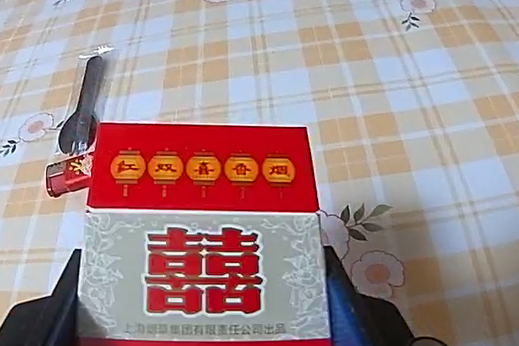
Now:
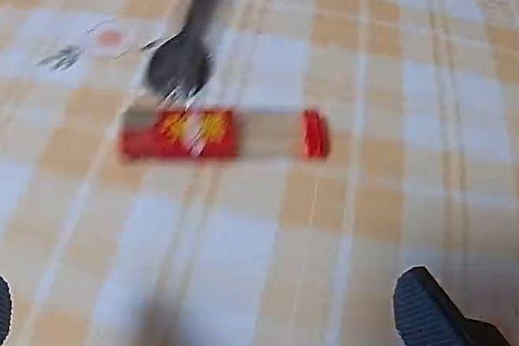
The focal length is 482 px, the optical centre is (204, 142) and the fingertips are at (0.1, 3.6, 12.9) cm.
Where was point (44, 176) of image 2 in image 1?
[9, 220]
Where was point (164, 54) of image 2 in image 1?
[67, 128]
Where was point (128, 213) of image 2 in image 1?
[59, 226]
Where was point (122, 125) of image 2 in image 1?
[46, 176]
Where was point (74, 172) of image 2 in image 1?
[26, 213]
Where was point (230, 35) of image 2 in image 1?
[109, 102]
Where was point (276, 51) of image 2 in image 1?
[140, 102]
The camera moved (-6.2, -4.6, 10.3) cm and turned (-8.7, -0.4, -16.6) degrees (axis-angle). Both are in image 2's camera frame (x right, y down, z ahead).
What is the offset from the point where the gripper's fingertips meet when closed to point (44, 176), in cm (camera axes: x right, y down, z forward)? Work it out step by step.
Match in image 1: (9, 220)
Lens distortion: large, but it mostly cancels out here
Without the rotation = (9, 220) rotated by (8.7, 0.4, 16.6) degrees = (10, 89)
Disparity in y = 89 − 176 = -87 px
Pixels from centre = 89 − 142 = -53 px
Depth = (focal length × move down − pixels from centre × move ahead) ÷ disparity = (482 × (-4.6) − (-53) × 10.3) ÷ (-87) = (-2217.2 − (-545.9)) ÷ (-87) = -1671.3 ÷ (-87) = 19.2 cm
Right of the camera ≈ -6.6 cm
Down from the camera ≈ 1.4 cm
Offset = (right, down, depth) − fingertips = (-6.6, 1.4, 19.2) − (0.1, 3.6, 12.9) = (-6.7, -2.2, 6.3) cm
Would the fingertips close on that exact spot? no
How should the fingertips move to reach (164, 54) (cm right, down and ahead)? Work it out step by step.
Match in image 1: (67, 128)
Lens distortion: small
Without the rotation = (67, 128) rotated by (8.7, 0.4, 16.6) degrees = (88, 16)
Disparity in x = 88 − 164 = -76 px
Pixels from centre = 88 − 204 = -116 px
Depth = (focal length × move right − pixels from centre × move ahead) ÷ disparity = (482 × (-6.2) − (-116) × 10.3) ÷ (-76) = (-2988.4 − (-1194.8)) ÷ (-76) = -1793.6 ÷ (-76) = 23.6 cm
Right of the camera = (x − centre x) × depth ÷ focal length = (164 − 204) × 23.6 ÷ 482 = -2.0 cm
Down from the camera = (y − centre y) × depth ÷ focal length = (54 − 142) × 23.6 ÷ 482 = -4.3 cm
Offset = (right, down, depth) − fingertips = (-2.0, -4.3, 23.6) − (0.1, 3.6, 12.9) = (-2.1, -7.9, 10.7) cm
Would the fingertips close on that exact spot? no
